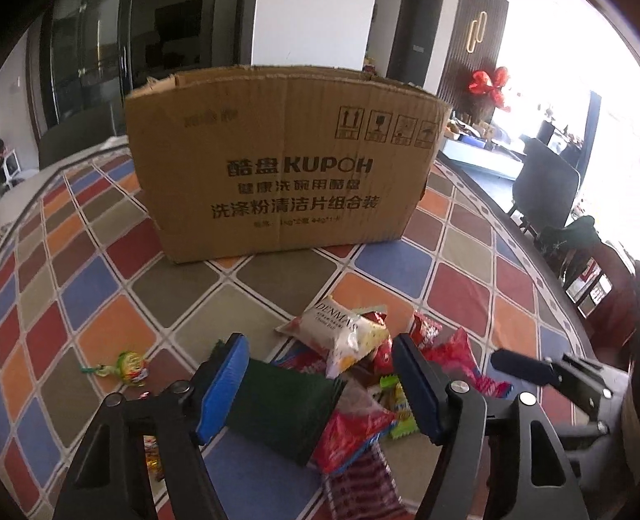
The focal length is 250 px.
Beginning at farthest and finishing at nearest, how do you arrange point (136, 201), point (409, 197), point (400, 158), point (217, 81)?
point (136, 201) → point (409, 197) → point (400, 158) → point (217, 81)

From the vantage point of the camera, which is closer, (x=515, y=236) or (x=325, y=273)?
(x=325, y=273)

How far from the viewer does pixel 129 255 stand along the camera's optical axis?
0.207 m

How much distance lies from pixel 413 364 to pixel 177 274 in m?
0.200

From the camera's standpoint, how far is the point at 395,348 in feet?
0.347

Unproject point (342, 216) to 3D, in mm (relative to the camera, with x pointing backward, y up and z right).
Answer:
(-209, 36, 18)

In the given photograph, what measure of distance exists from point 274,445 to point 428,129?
0.225 meters

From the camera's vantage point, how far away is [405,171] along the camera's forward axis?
0.185 meters

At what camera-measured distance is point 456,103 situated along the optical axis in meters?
1.960

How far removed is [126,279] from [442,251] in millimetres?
328

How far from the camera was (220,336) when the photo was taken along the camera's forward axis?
0.169 m

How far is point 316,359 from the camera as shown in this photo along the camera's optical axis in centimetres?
15.6

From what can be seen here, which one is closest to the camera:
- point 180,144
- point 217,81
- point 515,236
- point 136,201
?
point 217,81

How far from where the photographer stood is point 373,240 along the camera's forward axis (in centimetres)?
24.4

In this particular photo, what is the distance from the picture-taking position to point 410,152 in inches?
6.78

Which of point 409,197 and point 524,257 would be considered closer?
point 409,197

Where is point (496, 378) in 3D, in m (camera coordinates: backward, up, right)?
(-0.160, -0.100, 0.152)

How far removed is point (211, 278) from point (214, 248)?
26 millimetres

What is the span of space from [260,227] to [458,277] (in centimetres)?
20.1

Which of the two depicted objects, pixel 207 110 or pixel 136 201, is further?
pixel 136 201

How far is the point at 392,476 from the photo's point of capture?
11.1 centimetres

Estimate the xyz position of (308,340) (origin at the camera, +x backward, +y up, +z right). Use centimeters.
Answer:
(-15.5, -5.1, -0.7)

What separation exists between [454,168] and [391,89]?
15.50 inches
